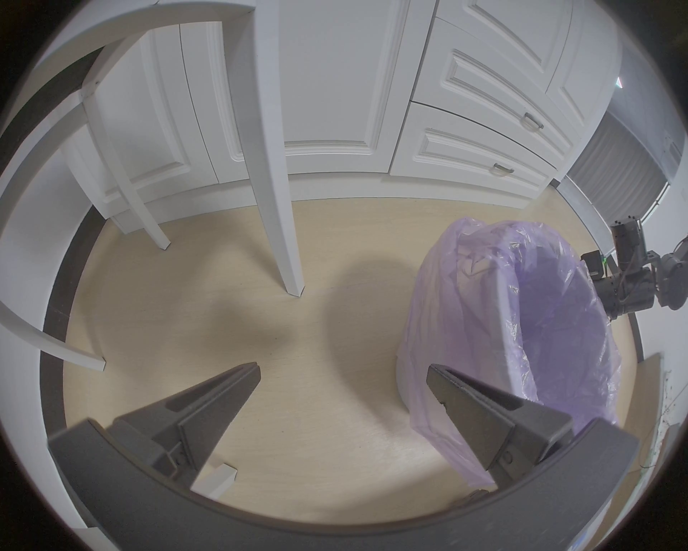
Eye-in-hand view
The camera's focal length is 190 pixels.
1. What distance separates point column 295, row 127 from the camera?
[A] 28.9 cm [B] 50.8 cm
[A]
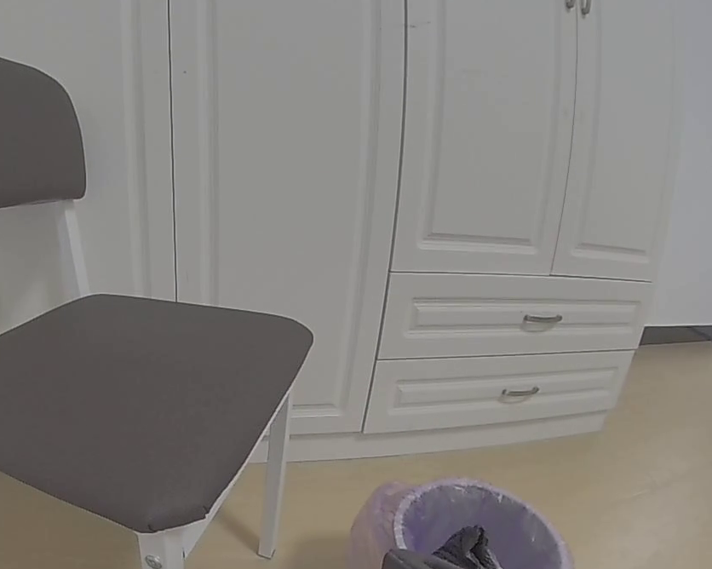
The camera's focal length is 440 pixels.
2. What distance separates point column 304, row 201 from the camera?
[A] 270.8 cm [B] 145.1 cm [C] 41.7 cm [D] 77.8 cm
[D]
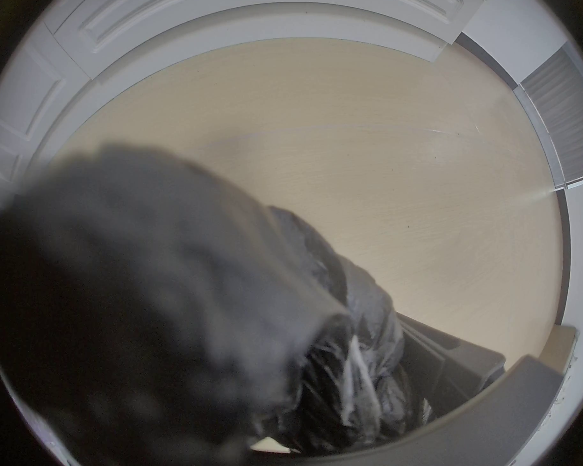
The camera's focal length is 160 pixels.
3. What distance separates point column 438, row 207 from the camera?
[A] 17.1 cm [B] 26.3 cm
[A]
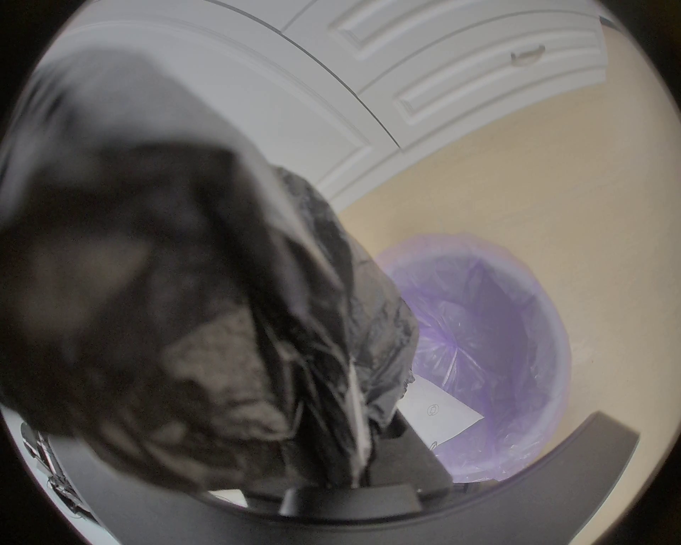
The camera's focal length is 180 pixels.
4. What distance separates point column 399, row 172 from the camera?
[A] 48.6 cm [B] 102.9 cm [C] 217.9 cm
[A]
